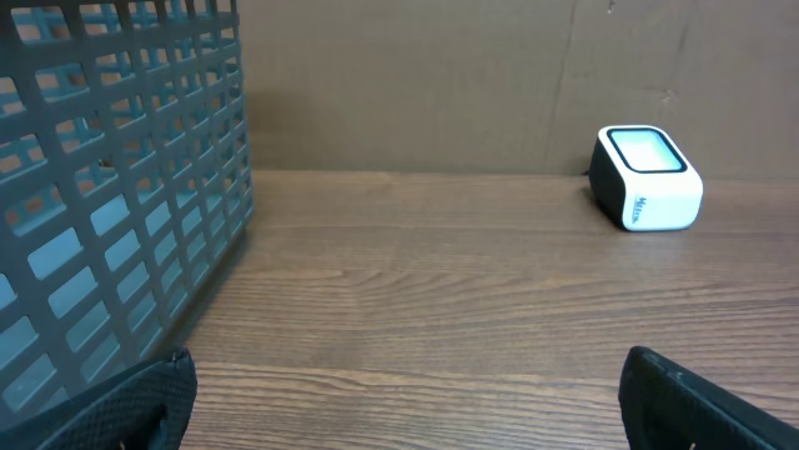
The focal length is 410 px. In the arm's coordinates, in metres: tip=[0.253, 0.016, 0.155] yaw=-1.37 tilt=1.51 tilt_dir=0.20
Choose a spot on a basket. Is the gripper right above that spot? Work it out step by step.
Basket: pixel (126, 193)
Spot straight below the gripper: below the picture
Offset right in the picture ≈ -0.151 m
Offset up in the picture ≈ 0.136 m
Picture right, in the arm's axes = (cos(yaw), sin(yaw)) = (cos(-1.37), sin(-1.37)) = (0.199, -0.980)
Picture up, in the arm's axes = (-sin(yaw), cos(yaw)) = (0.980, 0.199)
Move = offset right * picture right + offset up * picture up = -0.151 * (0.199, -0.980) + 0.136 * (0.980, 0.199) = (0.103, 0.175) m
Goal = tip + move = (0.253, 0.016) + (0.103, 0.175) = (0.356, 0.191) m
Distance to move = sqrt(0.103^2 + 0.175^2) = 0.203 m
Lined up (within 0.02 m)? 0.203 >= 0.02, so no
